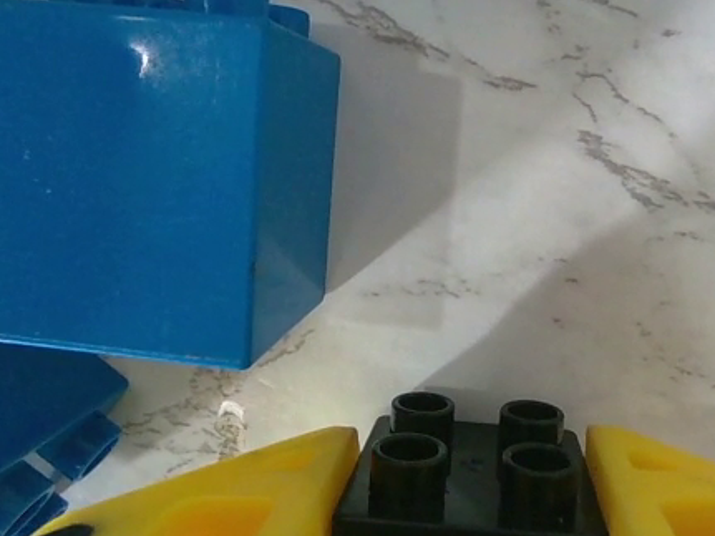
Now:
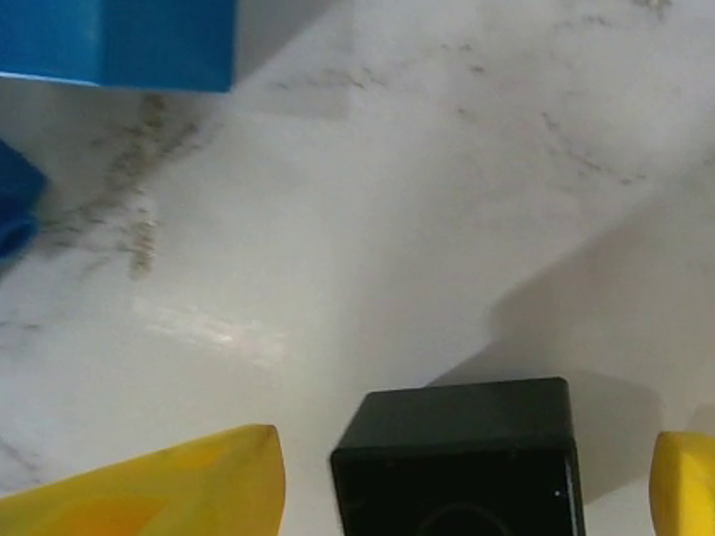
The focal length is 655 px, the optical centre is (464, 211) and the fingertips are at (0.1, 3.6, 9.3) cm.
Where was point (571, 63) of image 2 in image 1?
[663, 275]
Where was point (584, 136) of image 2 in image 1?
[676, 343]
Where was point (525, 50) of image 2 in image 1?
[618, 262]
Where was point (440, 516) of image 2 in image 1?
out of view
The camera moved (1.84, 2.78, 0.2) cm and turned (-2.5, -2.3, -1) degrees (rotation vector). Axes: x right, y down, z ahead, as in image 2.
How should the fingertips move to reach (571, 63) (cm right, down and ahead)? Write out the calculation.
Match in image 1: (663, 275)
Lens distortion: small
Corrected for the turn = (663, 275) rotated by (2.5, 2.3, 1) degrees = (690, 251)
Parallax in y = 251 - 63 = 188 px
Pixels from centre = 251 - 211 = 40 px
Depth = (focal length * move down - pixels from centre * move ahead) / parallax = (655 * 2.78 - 40 * 0.2) / 188 = (1820.9 - 8) / 188 = 1812.9 / 188 = 9.6 cm
Right of the camera = (x - centre x) * depth / focal length = (571 - 464) * 9.6 / 655 = 1.6 cm
Down from the camera = (y - centre y) * depth / focal length = (63 - 211) * 9.6 / 655 = -2.2 cm
Offset = (right, down, depth) - fingertips = (1.6, -2.2, 9.6) - (0.1, 3.6, 9.3) = (1.5, -5.8, 0.3) cm
Is that point where the fingertips would close? no
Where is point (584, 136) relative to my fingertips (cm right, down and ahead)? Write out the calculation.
Match in image 1: (676, 343)
Lens distortion: small
Corrected for the turn = (676, 343) rotated by (2.5, 2.3, 1) degrees = (702, 319)
Parallax in y = 319 - 136 = 183 px
Pixels from centre = 319 - 211 = 108 px
Depth = (focal length * move down - pixels from centre * move ahead) / parallax = (655 * 2.78 - 108 * 0.2) / 183 = (1820.9 - 21.6) / 183 = 1799.3 / 183 = 9.8 cm
Right of the camera = (x - centre x) * depth / focal length = (584 - 464) * 9.8 / 655 = 1.8 cm
Down from the camera = (y - centre y) * depth / focal length = (136 - 211) * 9.8 / 655 = -1.1 cm
Offset = (right, down, depth) - fingertips = (1.8, -1.1, 9.8) - (0.1, 3.6, 9.3) = (1.7, -4.7, 0.5) cm
Is that point where the fingertips would close? no
